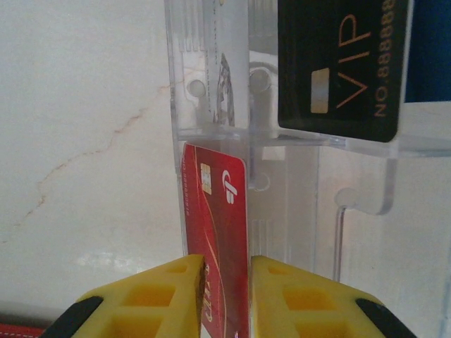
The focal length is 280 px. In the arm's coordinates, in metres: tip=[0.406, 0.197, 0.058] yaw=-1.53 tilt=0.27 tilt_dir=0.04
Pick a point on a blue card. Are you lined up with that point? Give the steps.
Blue card: pixel (430, 49)
Going straight down, the gripper lands at: (228, 267)
Error right in the picture ≈ 0.038 m
Error up in the picture ≈ 0.064 m
Picture right, in the arm's axes = (cos(yaw), sin(yaw)) = (cos(-1.53), sin(-1.53)) = (0.041, -0.999)
Picture up, in the arm's axes = (-sin(yaw), cos(yaw)) = (0.999, 0.041)
Move = error right * picture right + error up * picture up = 0.038 * (0.041, -0.999) + 0.064 * (0.999, 0.041) = (0.065, -0.035) m
Goal = tip + move = (0.406, 0.197) + (0.065, -0.035) = (0.471, 0.162) m
Distance to move = sqrt(0.065^2 + (-0.035)^2) = 0.074 m
Lined up (within 0.02 m)? 0.074 >= 0.02, so no
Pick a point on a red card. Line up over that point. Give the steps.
Red card: pixel (215, 204)
Going straight down, the gripper lands at: (228, 267)
Error right in the picture ≈ -0.004 m
Error up in the picture ≈ 0.022 m
Picture right, in the arm's axes = (cos(yaw), sin(yaw)) = (cos(-1.53), sin(-1.53)) = (0.041, -0.999)
Picture up, in the arm's axes = (-sin(yaw), cos(yaw)) = (0.999, 0.041)
Move = error right * picture right + error up * picture up = -0.004 * (0.041, -0.999) + 0.022 * (0.999, 0.041) = (0.022, 0.005) m
Goal = tip + move = (0.406, 0.197) + (0.022, 0.005) = (0.428, 0.202) m
Distance to move = sqrt(0.022^2 + 0.005^2) = 0.023 m
Already lined up (within 0.02 m)? 0.023 >= 0.02, so no
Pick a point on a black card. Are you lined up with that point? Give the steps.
Black card: pixel (338, 63)
Going straight down, the gripper lands at: (228, 267)
Error right in the picture ≈ 0.024 m
Error up in the picture ≈ 0.063 m
Picture right, in the arm's axes = (cos(yaw), sin(yaw)) = (cos(-1.53), sin(-1.53)) = (0.041, -0.999)
Picture up, in the arm's axes = (-sin(yaw), cos(yaw)) = (0.999, 0.041)
Move = error right * picture right + error up * picture up = 0.024 * (0.041, -0.999) + 0.063 * (0.999, 0.041) = (0.064, -0.021) m
Goal = tip + move = (0.406, 0.197) + (0.064, -0.021) = (0.470, 0.176) m
Distance to move = sqrt(0.064^2 + (-0.021)^2) = 0.067 m
Lined up (within 0.02 m)? 0.067 >= 0.02, so no
